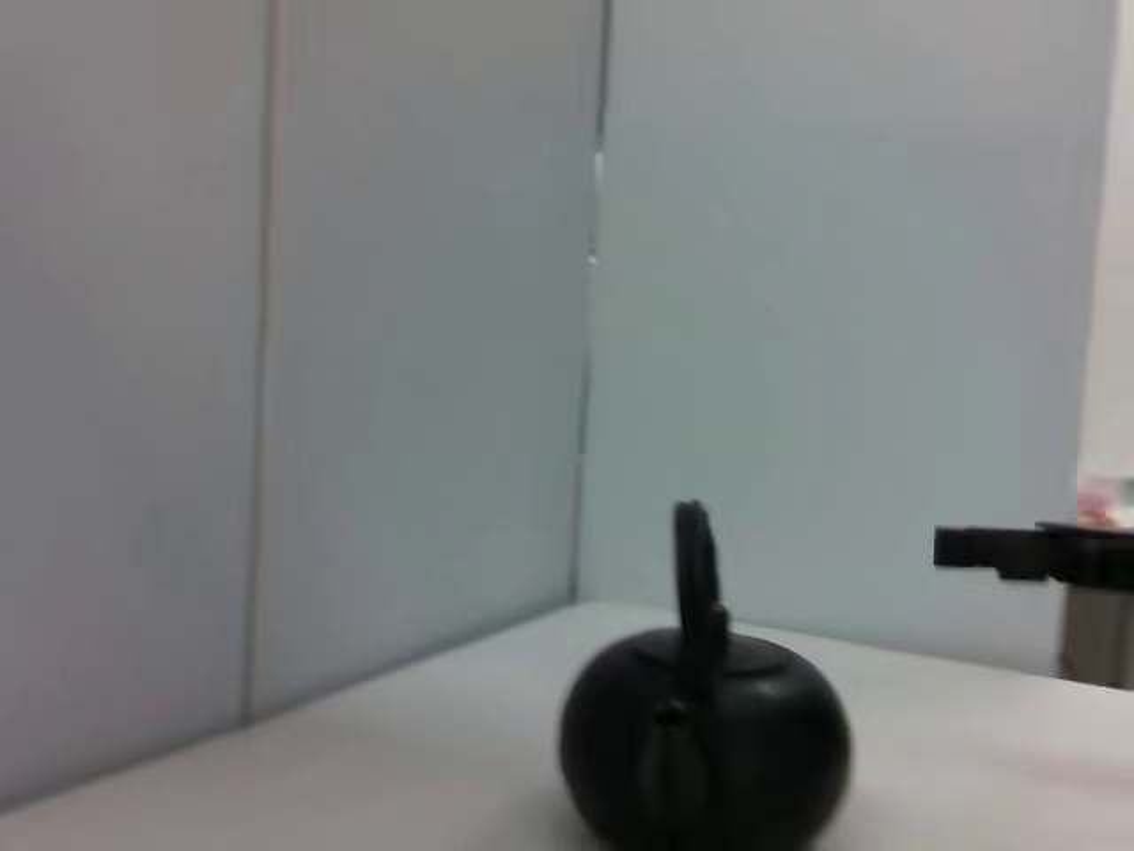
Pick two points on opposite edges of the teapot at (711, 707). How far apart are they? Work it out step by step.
Actual span ≈ 11.3 cm
Opposite edges: (606, 647), (846, 784)
Apparent span = √((846 − 606)² + (784 − 647)²) = 276 px
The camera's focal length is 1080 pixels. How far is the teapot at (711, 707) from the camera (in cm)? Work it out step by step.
Distance from the camera = focal length × actual span / apparent span = 1080 × 11.3 / 276 = 44.2 cm
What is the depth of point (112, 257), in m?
0.515
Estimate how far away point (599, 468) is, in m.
0.957
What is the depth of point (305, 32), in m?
0.611
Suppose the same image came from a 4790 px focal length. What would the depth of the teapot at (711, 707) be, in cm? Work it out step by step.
Distance from the camera = focal length × actual span / apparent span = 4790 × 11.3 / 276 = 196.1 cm
